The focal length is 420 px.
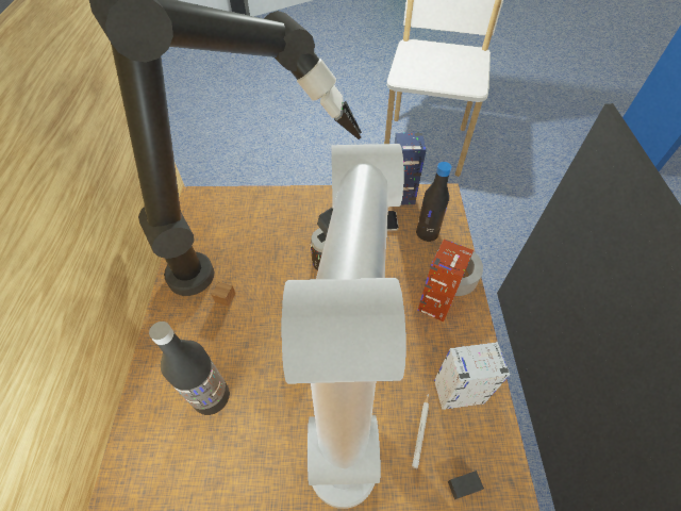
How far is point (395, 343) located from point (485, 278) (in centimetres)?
155.5

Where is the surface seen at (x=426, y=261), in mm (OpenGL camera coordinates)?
(216, -15, -1062)

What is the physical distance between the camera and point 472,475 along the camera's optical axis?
0.754m

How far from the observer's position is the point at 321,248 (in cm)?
96.4

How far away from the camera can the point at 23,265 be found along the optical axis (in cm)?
60.1

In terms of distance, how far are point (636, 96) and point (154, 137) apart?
2540 millimetres

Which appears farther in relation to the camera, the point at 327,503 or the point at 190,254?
the point at 190,254

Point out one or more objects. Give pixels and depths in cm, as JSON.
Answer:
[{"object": "box", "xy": [444, 279], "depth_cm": 84.3}, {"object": "bottle", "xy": [190, 371], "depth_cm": 68.8}, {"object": "pencil", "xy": [420, 433], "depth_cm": 80.9}]

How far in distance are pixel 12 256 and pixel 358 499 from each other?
0.655 m

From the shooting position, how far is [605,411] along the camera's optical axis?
1.039 m

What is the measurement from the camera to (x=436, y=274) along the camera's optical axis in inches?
33.14

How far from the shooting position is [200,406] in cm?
79.2

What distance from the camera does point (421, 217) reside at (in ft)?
3.447

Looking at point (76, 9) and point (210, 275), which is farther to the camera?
point (210, 275)

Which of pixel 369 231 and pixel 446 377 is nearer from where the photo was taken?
pixel 369 231

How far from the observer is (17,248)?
23.22 inches

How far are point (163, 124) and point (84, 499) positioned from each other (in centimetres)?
66.4

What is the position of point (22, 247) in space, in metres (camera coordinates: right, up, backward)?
(-0.453, 0.011, -0.600)
